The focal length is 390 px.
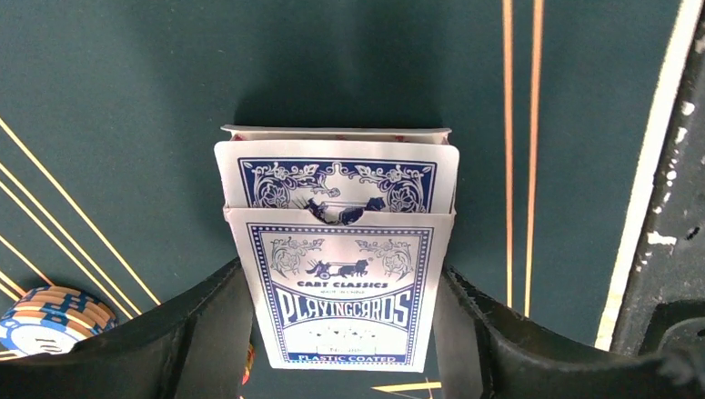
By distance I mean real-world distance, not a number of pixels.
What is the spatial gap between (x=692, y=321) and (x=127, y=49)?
0.734ft

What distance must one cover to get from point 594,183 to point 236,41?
4.62 inches

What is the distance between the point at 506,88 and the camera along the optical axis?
4.23 inches

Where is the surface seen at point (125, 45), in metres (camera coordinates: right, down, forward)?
(-0.061, -0.041, 0.106)

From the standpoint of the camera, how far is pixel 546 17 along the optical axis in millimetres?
96

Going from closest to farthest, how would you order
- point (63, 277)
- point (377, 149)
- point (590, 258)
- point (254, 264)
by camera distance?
1. point (377, 149)
2. point (254, 264)
3. point (590, 258)
4. point (63, 277)

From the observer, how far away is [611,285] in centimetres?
15.4

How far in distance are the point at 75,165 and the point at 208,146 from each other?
4.8cm

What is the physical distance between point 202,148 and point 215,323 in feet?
0.198

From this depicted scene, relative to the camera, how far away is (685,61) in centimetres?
10.0

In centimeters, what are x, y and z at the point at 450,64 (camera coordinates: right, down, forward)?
(2.6, -3.6, 10.4)

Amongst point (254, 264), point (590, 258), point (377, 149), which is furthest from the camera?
point (590, 258)

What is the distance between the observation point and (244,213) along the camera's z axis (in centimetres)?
11.3

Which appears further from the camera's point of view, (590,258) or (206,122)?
(590,258)

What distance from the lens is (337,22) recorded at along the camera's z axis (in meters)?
0.099

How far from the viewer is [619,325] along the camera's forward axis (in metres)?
0.169

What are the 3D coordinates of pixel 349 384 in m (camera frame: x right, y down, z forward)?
(-0.001, 0.101, 0.212)

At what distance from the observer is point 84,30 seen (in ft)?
0.342

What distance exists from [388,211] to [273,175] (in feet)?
0.109

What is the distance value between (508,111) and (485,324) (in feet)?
0.202

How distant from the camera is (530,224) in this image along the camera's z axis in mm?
137

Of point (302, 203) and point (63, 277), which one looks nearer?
point (302, 203)
